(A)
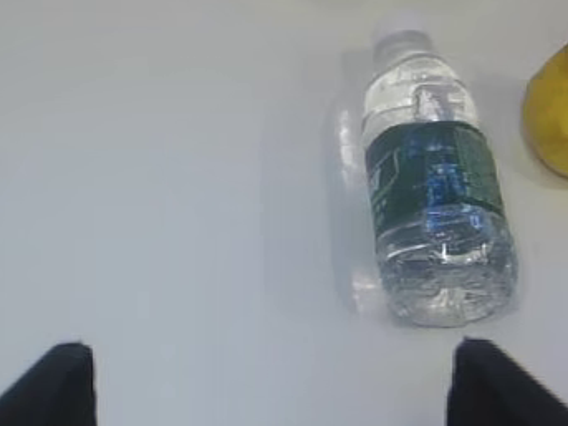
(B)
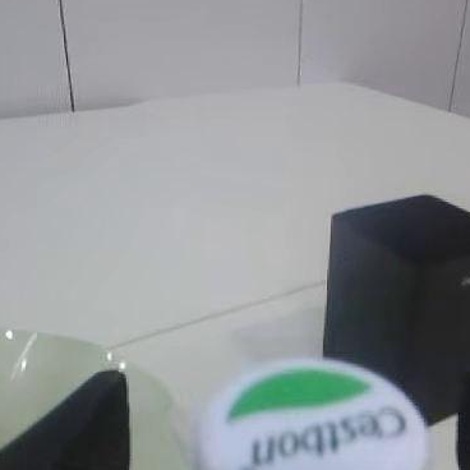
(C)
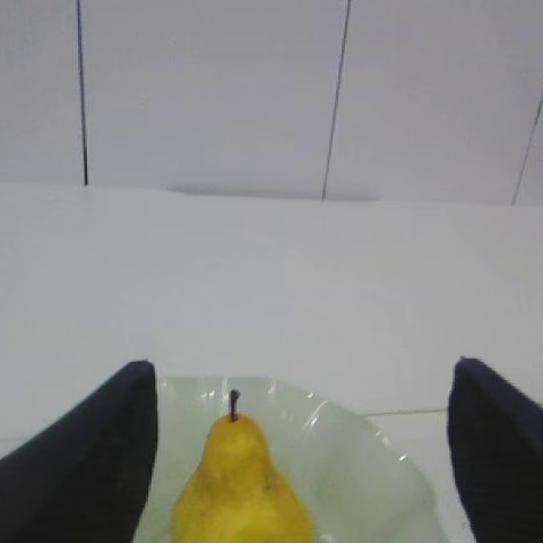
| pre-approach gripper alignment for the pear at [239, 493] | left: 2.8 centimetres, down: 12.9 centimetres |
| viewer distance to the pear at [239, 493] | 26.6 centimetres |
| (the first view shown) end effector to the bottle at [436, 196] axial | 23.2 centimetres |
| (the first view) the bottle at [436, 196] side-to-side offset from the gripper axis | right: 7.6 centimetres |
